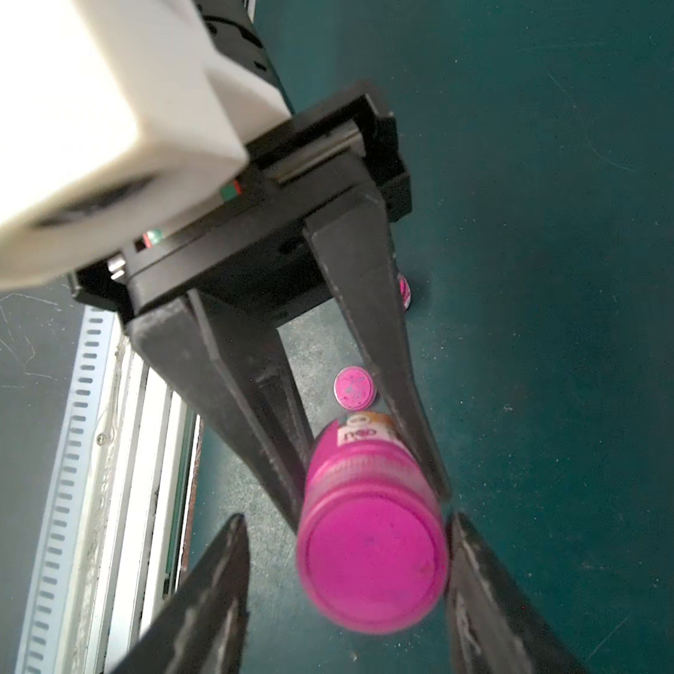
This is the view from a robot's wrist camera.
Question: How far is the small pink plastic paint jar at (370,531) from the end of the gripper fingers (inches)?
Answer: 0.8

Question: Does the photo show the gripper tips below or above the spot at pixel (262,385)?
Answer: below

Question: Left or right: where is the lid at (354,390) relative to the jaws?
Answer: right

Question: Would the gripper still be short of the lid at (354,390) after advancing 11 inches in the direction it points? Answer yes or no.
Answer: no

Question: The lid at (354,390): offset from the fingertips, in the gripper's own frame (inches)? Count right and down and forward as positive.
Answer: [0.5, 4.4, 7.9]

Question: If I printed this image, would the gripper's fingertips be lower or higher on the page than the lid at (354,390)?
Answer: lower

